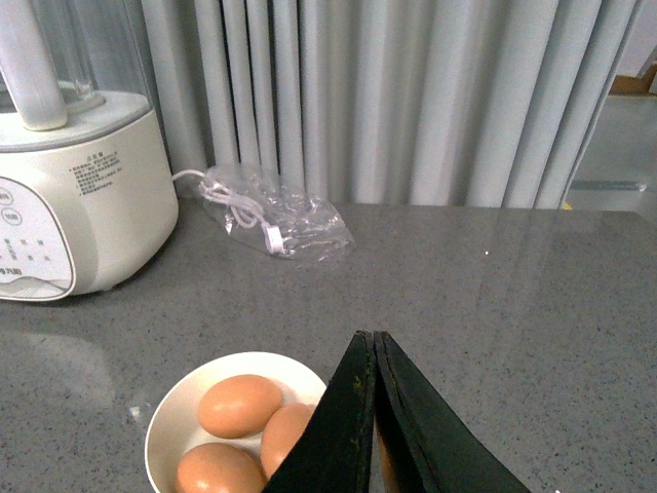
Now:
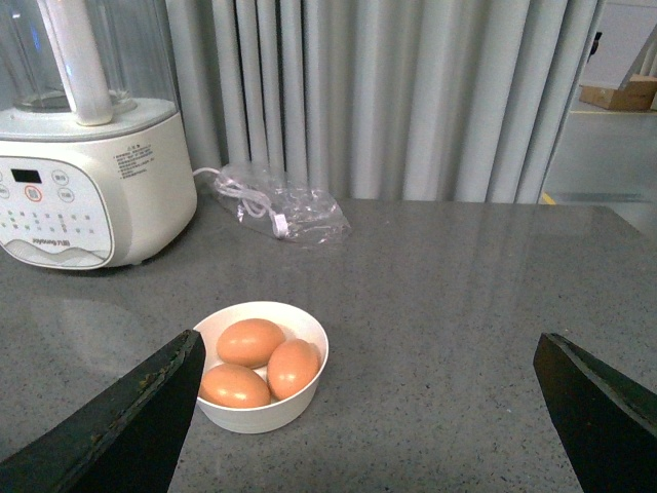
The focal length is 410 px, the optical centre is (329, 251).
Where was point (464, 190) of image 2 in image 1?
[479, 194]
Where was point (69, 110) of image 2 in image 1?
[14, 110]
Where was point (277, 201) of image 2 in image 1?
[270, 212]
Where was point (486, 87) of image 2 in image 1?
[507, 80]
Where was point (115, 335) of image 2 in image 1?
[76, 387]
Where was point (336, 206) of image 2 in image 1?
[337, 217]
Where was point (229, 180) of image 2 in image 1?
[215, 184]
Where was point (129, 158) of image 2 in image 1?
[90, 170]
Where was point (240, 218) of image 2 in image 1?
[229, 229]
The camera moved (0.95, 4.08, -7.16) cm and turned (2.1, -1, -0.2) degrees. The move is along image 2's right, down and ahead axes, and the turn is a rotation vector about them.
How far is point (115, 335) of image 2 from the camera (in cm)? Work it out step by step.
Same point in image 1: (76, 387)
Lens distortion: small
Corrected for the turn = (76, 387) rotated by (-2.1, 1, 0.2) degrees = (82, 401)
Disparity in y = 401 - 335 = 66 px
Pixels from centre = 401 - 251 = 150 px
Depth = (focal length × move down - pixels from centre × move ahead) / disparity = (410 × 4.08 - 150 × (-7.16)) / 66 = (1672.8 - (-1074)) / 66 = 2746.8 / 66 = 41.6 cm
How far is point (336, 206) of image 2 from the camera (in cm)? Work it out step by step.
Same point in image 1: (337, 217)
Lens distortion: small
Corrected for the turn = (337, 217) rotated by (-2.1, 1, 0.2) degrees = (344, 232)
Disparity in y = 232 - 206 = 26 px
Pixels from centre = 232 - 251 = -19 px
Depth = (focal length × move down - pixels from centre × move ahead) / disparity = (410 × 4.08 - (-19) × (-7.16)) / 26 = (1672.8 - 136.04) / 26 = 1536.76 / 26 = 59.1 cm
